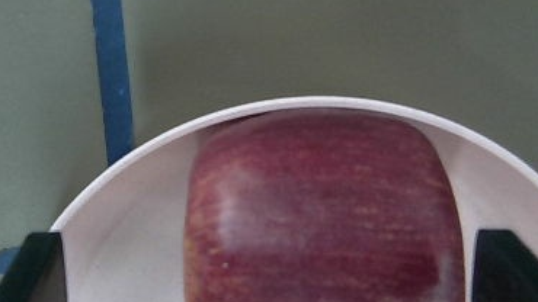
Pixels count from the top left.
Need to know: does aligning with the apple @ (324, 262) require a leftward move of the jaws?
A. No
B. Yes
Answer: A
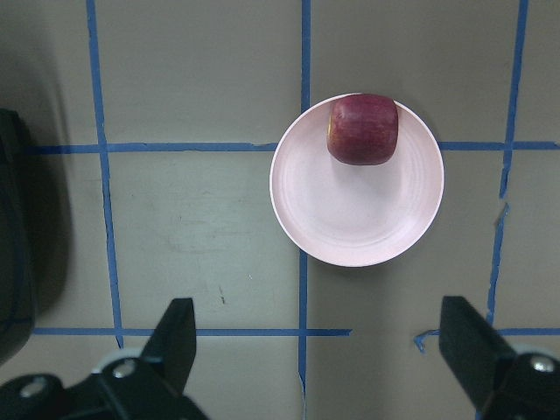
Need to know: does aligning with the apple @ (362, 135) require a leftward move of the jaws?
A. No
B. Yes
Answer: A
